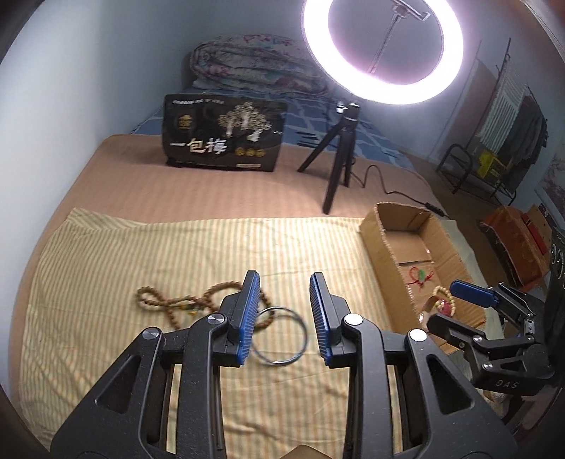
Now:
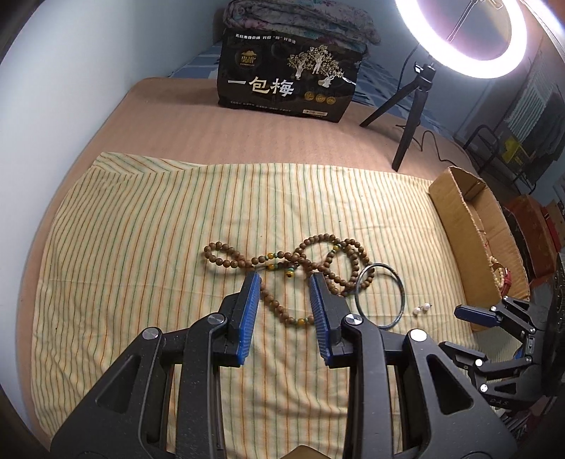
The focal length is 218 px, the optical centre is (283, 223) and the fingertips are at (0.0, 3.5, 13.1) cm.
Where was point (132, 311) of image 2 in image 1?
[91, 332]
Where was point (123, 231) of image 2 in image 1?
[87, 273]
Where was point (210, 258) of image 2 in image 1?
[141, 298]
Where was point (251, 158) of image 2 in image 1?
[183, 215]
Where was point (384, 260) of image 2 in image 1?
[288, 303]
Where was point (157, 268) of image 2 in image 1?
[108, 303]
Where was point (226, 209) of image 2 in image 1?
[156, 260]
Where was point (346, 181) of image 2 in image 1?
[262, 232]
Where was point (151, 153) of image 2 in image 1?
[109, 211]
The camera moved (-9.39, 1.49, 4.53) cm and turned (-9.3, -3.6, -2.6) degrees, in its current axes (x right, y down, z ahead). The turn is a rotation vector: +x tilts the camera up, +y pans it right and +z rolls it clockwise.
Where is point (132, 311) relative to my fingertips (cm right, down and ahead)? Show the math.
Same point in image 1: (91, 332)
Lens distortion: too large to triangulate
Depth ≈ 14.4 cm
Right of the camera ≈ -13.1 cm
Down from the camera ≈ 7.6 cm
From the fingertips = (right, down, depth) - fingertips = (-13.1, 7.6, 14.4) - (0.0, 3.5, 13.1) = (-13.1, 4.1, 1.3) cm
Between the fingers? no
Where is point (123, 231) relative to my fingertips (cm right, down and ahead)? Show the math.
Same point in image 1: (87, 273)
Lens distortion: too large to triangulate
Depth ≈ 17.8 cm
Right of the camera ≈ -16.3 cm
Down from the camera ≈ 0.8 cm
From the fingertips = (right, down, depth) - fingertips = (-16.3, 0.8, 17.8) - (0.0, 3.5, 13.1) = (-16.3, -2.7, 4.7) cm
Between the fingers? no
